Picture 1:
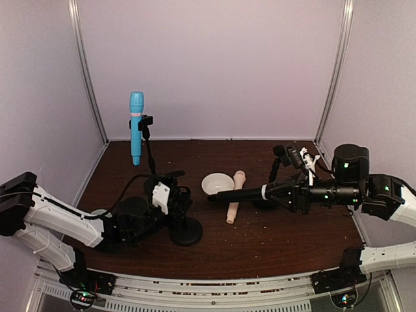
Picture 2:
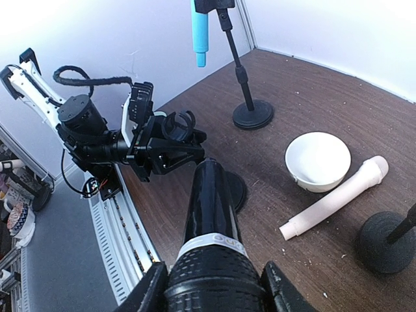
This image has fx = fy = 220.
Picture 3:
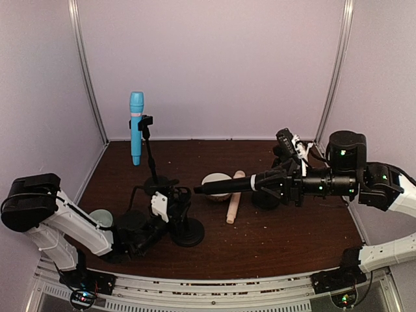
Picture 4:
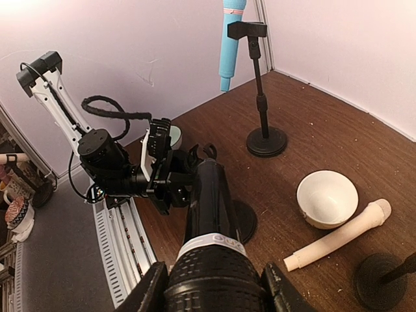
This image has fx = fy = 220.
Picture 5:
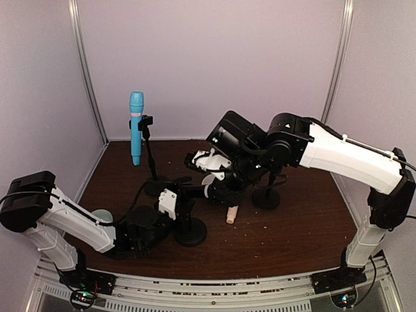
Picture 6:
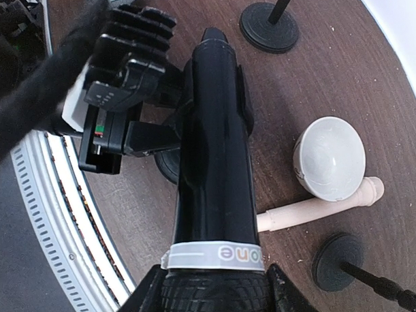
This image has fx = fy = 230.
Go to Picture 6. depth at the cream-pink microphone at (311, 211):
12.0 inches
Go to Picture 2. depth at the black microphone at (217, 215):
4.5 inches
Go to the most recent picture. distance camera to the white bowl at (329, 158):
12.9 inches
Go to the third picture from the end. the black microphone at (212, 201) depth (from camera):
4.9 inches
